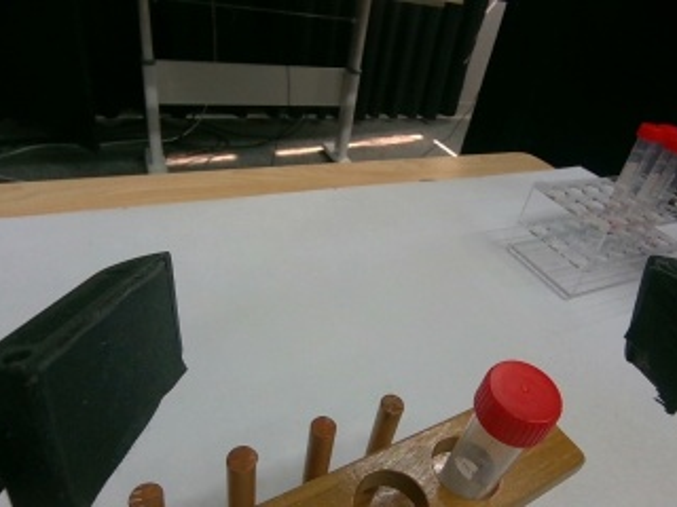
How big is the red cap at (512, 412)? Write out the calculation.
True size: about 2.3 cm
Edge pixels: (496, 439), (538, 370)
Size in the image = sqrt((538 - 496)^2 + (439 - 370)^2) = 81 px
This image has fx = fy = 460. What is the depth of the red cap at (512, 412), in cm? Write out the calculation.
Depth = focal length * true size / size in the image = 460 * 2.3 / 81 = 13.1 cm
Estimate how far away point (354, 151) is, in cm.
217.5
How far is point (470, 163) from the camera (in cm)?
66.2
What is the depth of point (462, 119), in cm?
286.0
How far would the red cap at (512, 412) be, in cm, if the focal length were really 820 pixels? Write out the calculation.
Depth = focal length * true size / size in the image = 820 * 2.3 / 81 = 23.3 cm
